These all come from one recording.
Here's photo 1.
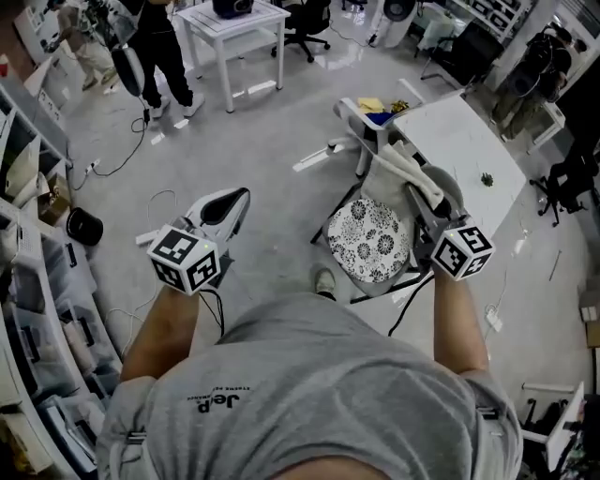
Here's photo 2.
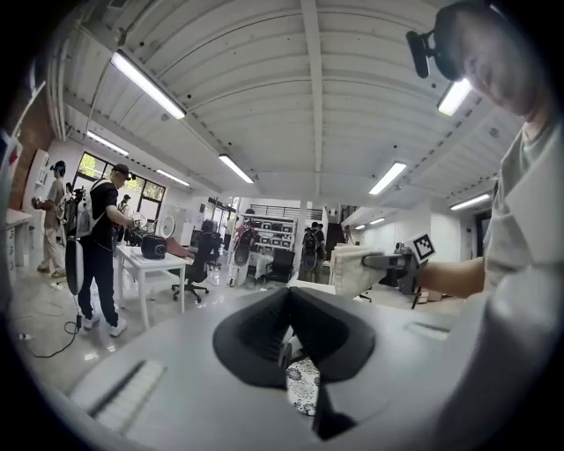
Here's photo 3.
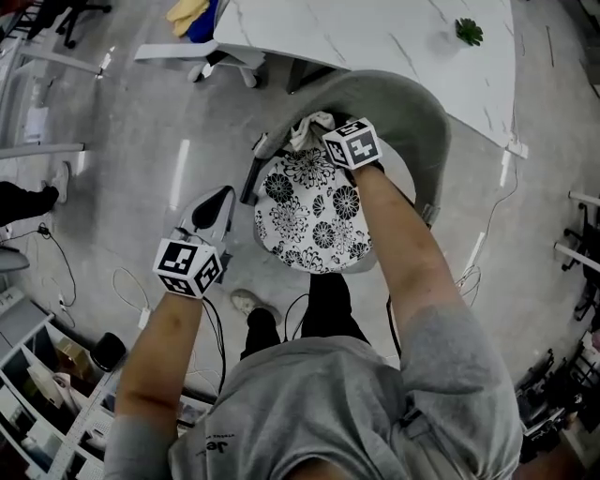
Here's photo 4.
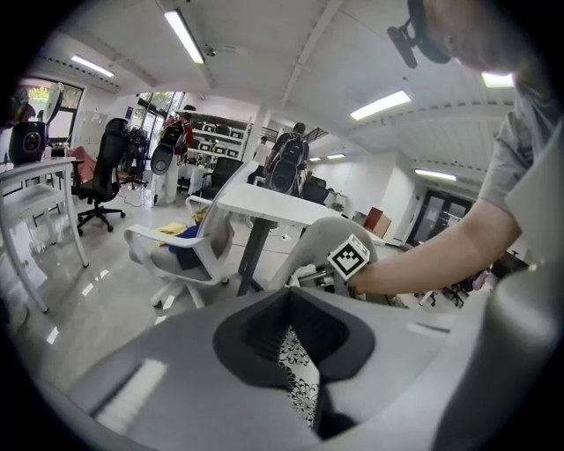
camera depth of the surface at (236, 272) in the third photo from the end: 9.2 ft
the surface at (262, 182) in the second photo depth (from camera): 13.1 ft
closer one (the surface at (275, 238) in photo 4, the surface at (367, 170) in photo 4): The surface at (275, 238) in photo 4
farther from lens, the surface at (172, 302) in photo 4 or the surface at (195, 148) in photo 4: The surface at (195, 148) in photo 4
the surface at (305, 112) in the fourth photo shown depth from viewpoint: 9.4 ft
